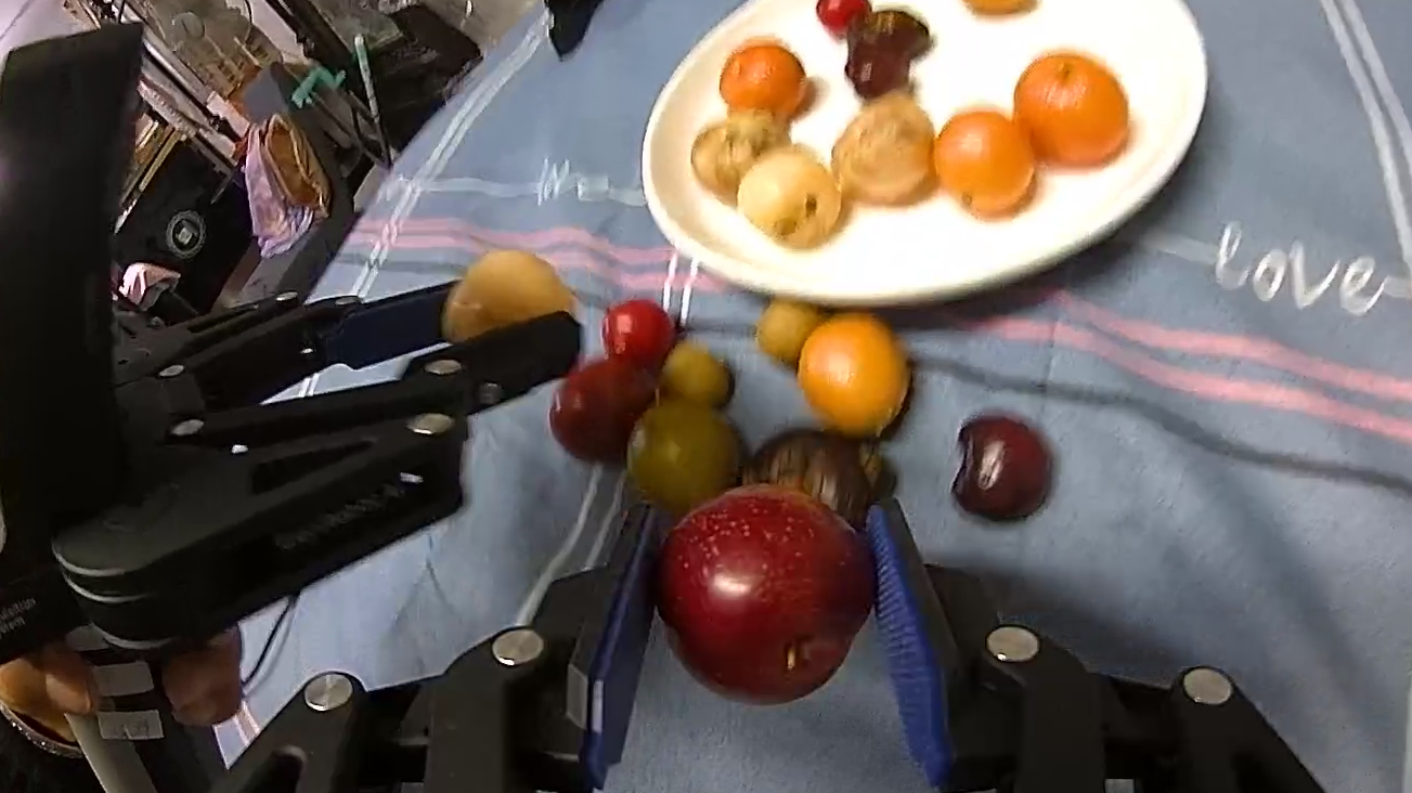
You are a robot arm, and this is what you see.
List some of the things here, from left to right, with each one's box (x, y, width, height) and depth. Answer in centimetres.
1. red cherry tomato: [601, 299, 75, 74], 26.2 cm
2. green round fruit: [627, 399, 115, 117], 21.5 cm
3. green round fruit: [659, 340, 74, 68], 24.5 cm
4. dark brown fruit: [742, 428, 142, 100], 19.7 cm
5. dark brown fruit: [847, 8, 85, 53], 29.4 cm

